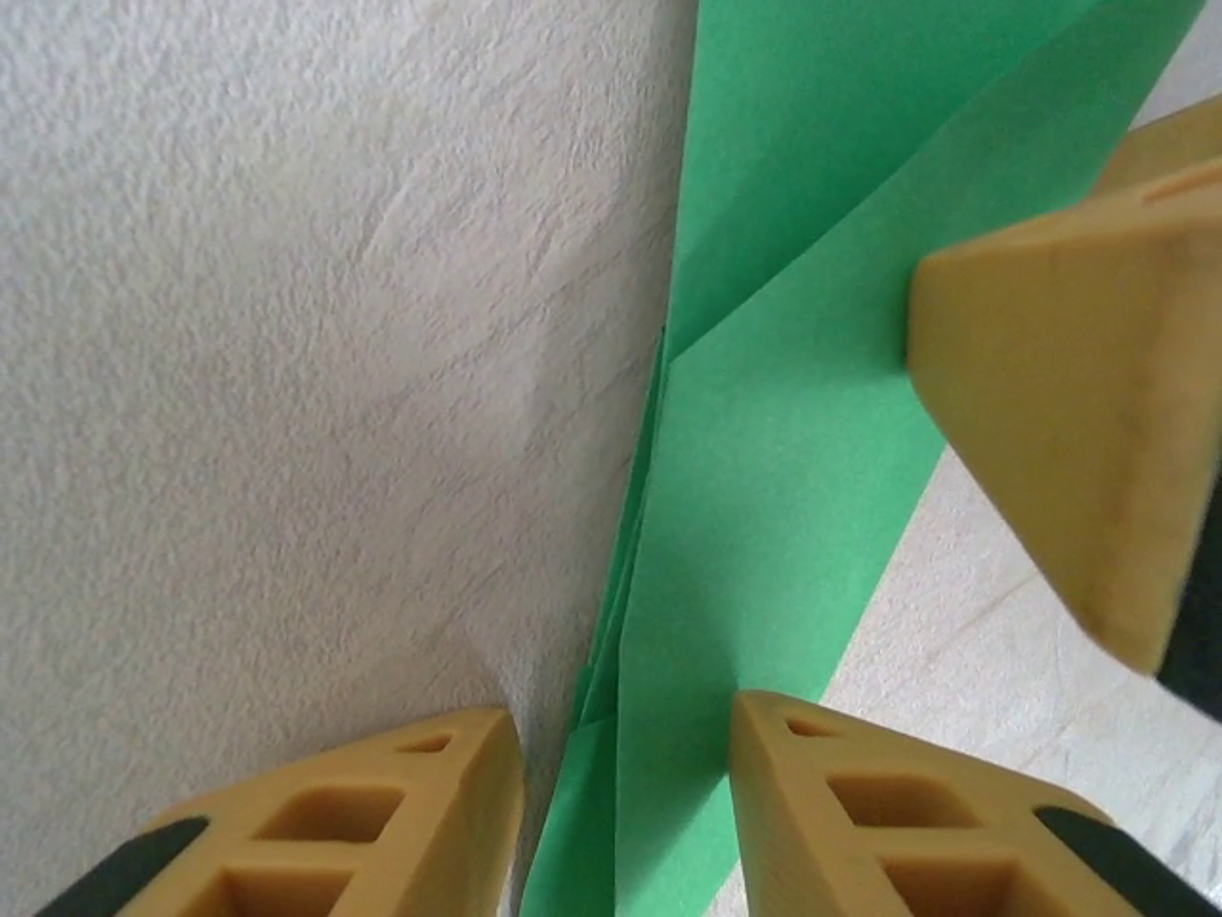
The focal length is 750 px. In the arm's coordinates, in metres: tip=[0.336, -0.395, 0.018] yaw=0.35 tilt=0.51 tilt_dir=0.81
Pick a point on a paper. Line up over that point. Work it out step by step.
Paper: at (867, 134)
Spot straight below the gripper: (609, 725)
Offset right in the picture: about 0.031 m
Offset up in the picture: about 0.072 m
Picture right, in the arm's axes = (cos(yaw), sin(yaw)) = (cos(0.35), sin(0.35)) = (0.939, 0.343)
Picture up, in the arm's axes = (-sin(yaw), cos(yaw)) = (-0.343, 0.939)
Move = offset right * picture right + offset up * picture up = 0.031 * (0.939, 0.343) + 0.072 * (-0.343, 0.939) = (0.004, 0.078) m
New position = tip + move = (0.336, -0.395) + (0.004, 0.078) = (0.340, -0.317) m
Distance to move = sqrt(0.004^2 + 0.078^2) = 0.078 m
Already lined up (within 0.02 m)? 0.078 >= 0.02, so no
